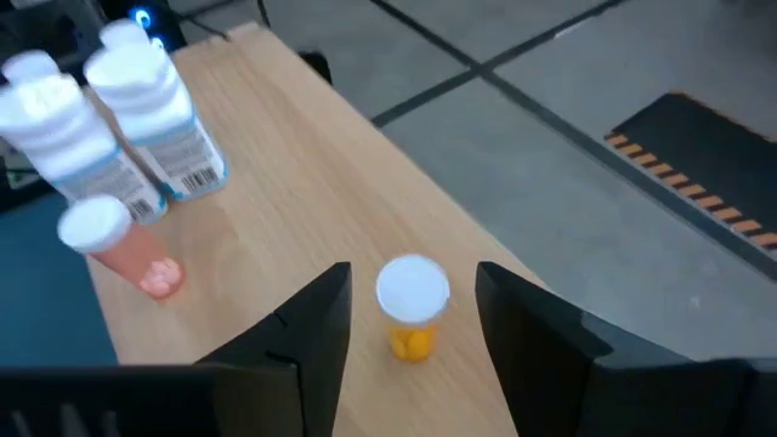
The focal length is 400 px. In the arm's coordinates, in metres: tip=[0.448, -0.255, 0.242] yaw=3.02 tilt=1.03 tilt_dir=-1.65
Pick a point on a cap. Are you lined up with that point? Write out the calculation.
Cap: at (123, 32)
Where the gripper would land if lowered straight down: (423, 379)
Error right in the image: about -0.185 m
Error up in the image: about 0.200 m
Image right, in the arm's axes = (cos(yaw), sin(yaw)) = (cos(3.02), sin(3.02)) = (-0.993, 0.121)
Image up, in the arm's axes = (-sin(yaw), cos(yaw)) = (-0.121, -0.993)
Move = error right * image right + error up * image up = -0.185 * (-0.993, 0.121) + 0.200 * (-0.121, -0.993) = (0.160, -0.221) m
New position = tip + move = (0.448, -0.255) + (0.160, -0.221) = (0.608, -0.476) m
Distance to move = sqrt(0.160^2 + (-0.221)^2) = 0.273 m
Lined up (within 0.02 m)? 0.273 >= 0.02, so no
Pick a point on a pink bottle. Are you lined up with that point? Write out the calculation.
Pink bottle: at (98, 231)
Where the gripper would land if lowered straight down: (423, 379)
Error right in the image: about -0.133 m
Error up in the image: about 0.043 m
Image right, in the arm's axes = (cos(yaw), sin(yaw)) = (cos(3.02), sin(3.02)) = (-0.993, 0.121)
Image up, in the arm's axes = (-sin(yaw), cos(yaw)) = (-0.121, -0.993)
Move = error right * image right + error up * image up = -0.133 * (-0.993, 0.121) + 0.043 * (-0.121, -0.993) = (0.127, -0.059) m
New position = tip + move = (0.448, -0.255) + (0.127, -0.059) = (0.575, -0.314) m
Distance to move = sqrt(0.127^2 + (-0.059)^2) = 0.140 m
Lined up (within 0.02 m)? 0.140 >= 0.02, so no
